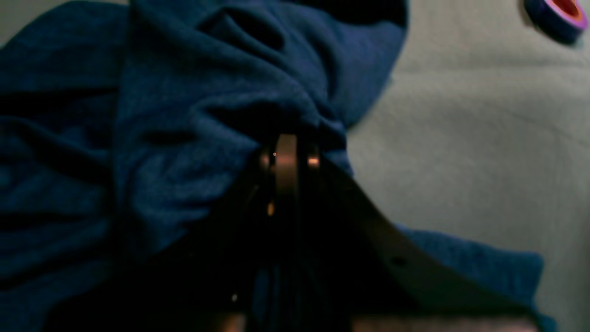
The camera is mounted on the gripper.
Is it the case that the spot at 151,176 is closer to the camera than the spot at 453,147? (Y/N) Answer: Y
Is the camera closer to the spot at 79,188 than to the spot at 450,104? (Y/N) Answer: Y
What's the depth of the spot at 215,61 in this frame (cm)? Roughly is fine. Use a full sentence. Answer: The photo places the spot at 215,61 at a depth of 11cm.
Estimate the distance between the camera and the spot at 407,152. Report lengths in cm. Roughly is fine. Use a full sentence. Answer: The photo places the spot at 407,152 at a depth of 13cm.
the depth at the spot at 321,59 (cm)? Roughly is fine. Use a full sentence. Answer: In camera coordinates, the spot at 321,59 has a depth of 12cm.
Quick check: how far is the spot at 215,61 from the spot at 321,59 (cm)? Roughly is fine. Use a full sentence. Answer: In the real scene, the spot at 215,61 and the spot at 321,59 are separated by 5cm, point to point.
